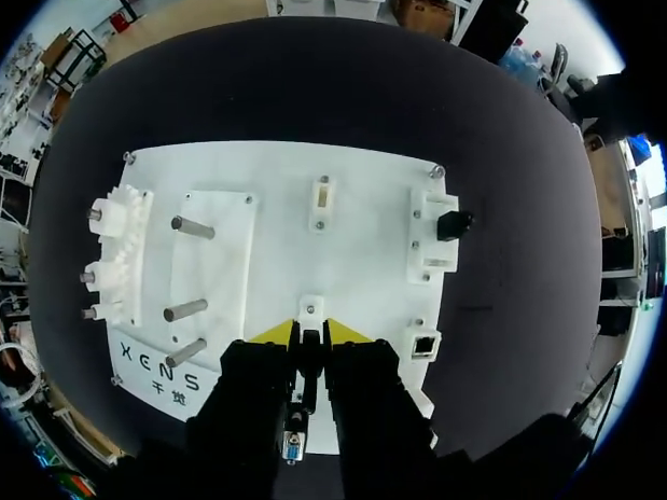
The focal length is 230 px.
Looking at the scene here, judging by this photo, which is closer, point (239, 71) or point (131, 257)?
point (131, 257)

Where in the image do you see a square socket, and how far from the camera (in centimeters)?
[425, 345], 13.3 centimeters

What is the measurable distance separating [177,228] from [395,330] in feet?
0.497

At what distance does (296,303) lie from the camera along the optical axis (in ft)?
0.484

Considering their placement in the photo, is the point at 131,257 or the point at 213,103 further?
the point at 213,103

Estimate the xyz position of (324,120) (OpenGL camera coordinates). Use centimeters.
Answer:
(-0.6, 10.5, -16.3)

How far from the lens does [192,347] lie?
0.388 feet

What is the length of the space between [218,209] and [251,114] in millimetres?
90

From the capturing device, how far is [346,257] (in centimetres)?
15.1

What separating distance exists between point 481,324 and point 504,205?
112 mm

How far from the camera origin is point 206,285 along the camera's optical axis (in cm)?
13.9

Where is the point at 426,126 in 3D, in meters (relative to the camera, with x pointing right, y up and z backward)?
(0.084, 0.107, -0.168)

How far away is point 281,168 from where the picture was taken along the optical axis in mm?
151

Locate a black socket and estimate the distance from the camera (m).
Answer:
[448,223], 0.118 m

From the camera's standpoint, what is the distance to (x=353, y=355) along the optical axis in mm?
79

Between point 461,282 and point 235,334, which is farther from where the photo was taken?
point 461,282

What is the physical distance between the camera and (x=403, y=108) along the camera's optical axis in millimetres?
168

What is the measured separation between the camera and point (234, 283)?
5.54 inches
